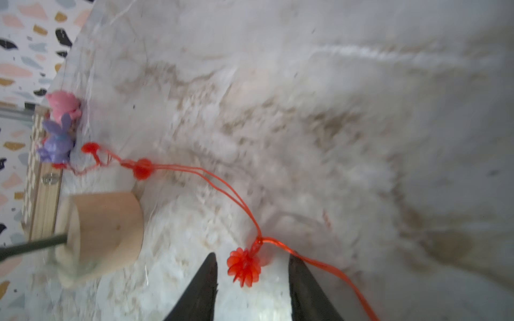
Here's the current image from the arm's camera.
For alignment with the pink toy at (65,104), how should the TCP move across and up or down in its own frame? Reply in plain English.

To line the gripper up with the pink toy at (65,104) in its own frame, it should move 0.307 metres left and 0.033 metres up.

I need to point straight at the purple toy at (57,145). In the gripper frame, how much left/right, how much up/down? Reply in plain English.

To center the purple toy at (57,145) on the tool axis, the gripper moves 0.318 metres left and 0.023 metres down.

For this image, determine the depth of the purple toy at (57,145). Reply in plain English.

The camera is 0.290 metres from the purple toy at (57,145).

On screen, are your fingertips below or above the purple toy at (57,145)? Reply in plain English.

In the picture, the fingertips are below the purple toy at (57,145).

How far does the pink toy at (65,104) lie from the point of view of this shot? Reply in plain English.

I'd estimate 0.291 metres.

